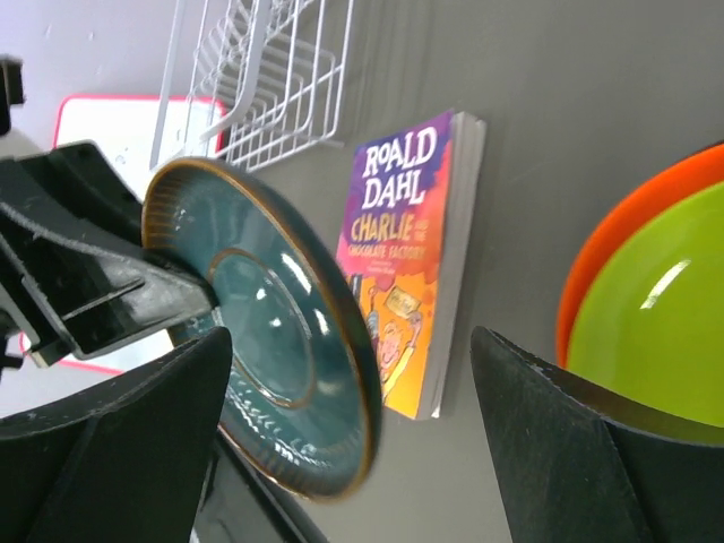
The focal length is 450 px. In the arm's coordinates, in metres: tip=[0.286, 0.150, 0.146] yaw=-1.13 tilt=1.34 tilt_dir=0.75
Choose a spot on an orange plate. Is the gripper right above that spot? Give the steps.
Orange plate: pixel (697, 172)
Where the gripper would land: (350, 335)
Error right in the picture ≈ 0.083 m
Error up in the picture ≈ 0.065 m
Picture right, in the arm's axes = (cos(yaw), sin(yaw)) = (cos(-1.13), sin(-1.13)) = (0.427, -0.904)
Picture up, in the arm's axes = (-sin(yaw), cos(yaw)) = (0.904, 0.427)
Move = error right * picture right + error up * picture up = 0.083 * (0.427, -0.904) + 0.065 * (0.904, 0.427) = (0.094, -0.047) m
Target = tip + move = (0.286, 0.150) + (0.094, -0.047) = (0.380, 0.103) m
Distance to move = sqrt(0.094^2 + (-0.047)^2) = 0.105 m
Lined up (within 0.02 m)? 0.105 >= 0.02, so no
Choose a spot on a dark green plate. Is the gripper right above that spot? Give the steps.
Dark green plate: pixel (302, 407)
Where the gripper would land: (350, 335)
Error right in the picture ≈ -0.034 m
Error up in the picture ≈ -0.024 m
Picture right, in the arm's axes = (cos(yaw), sin(yaw)) = (cos(-1.13), sin(-1.13)) = (0.427, -0.904)
Picture up, in the arm's axes = (-sin(yaw), cos(yaw)) = (0.904, 0.427)
Move = error right * picture right + error up * picture up = -0.034 * (0.427, -0.904) + (-0.024) * (0.904, 0.427) = (-0.036, 0.020) m
Target = tip + move = (0.286, 0.150) + (-0.036, 0.020) = (0.250, 0.170) m
Distance to move = sqrt((-0.036)^2 + 0.020^2) = 0.041 m
Lined up (within 0.02 m)? 0.041 >= 0.02, so no
